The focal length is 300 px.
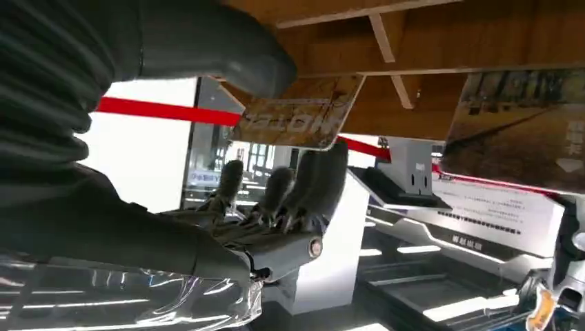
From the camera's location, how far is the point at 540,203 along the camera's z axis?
582.0 centimetres
